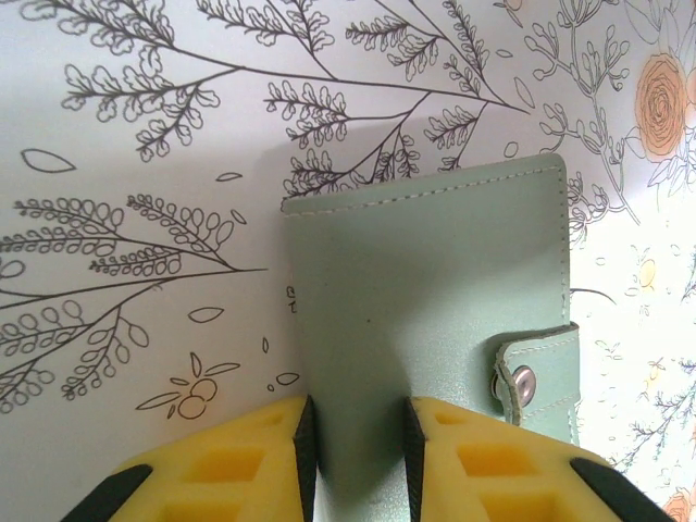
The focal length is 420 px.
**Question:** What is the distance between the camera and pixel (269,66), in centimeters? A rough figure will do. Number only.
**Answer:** 8

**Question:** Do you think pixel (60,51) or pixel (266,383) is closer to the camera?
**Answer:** pixel (60,51)

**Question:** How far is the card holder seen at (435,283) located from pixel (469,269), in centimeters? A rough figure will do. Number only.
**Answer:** 1

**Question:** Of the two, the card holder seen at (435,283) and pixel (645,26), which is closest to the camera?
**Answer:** card holder seen at (435,283)

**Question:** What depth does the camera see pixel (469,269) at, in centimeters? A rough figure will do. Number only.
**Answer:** 9

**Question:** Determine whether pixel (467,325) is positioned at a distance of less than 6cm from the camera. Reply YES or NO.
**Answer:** NO

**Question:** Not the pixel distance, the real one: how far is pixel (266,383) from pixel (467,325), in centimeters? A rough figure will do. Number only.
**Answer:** 5

